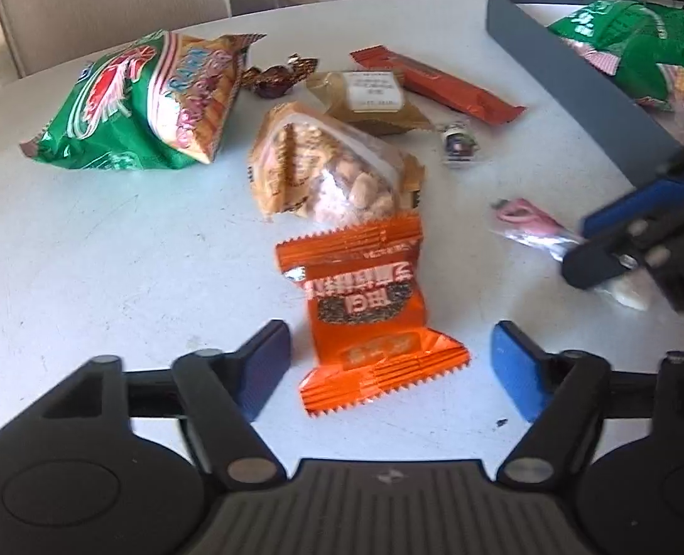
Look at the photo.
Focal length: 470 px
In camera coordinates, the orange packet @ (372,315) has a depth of 15.0cm.
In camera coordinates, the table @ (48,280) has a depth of 20.2cm.
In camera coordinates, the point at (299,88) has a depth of 28.9cm.
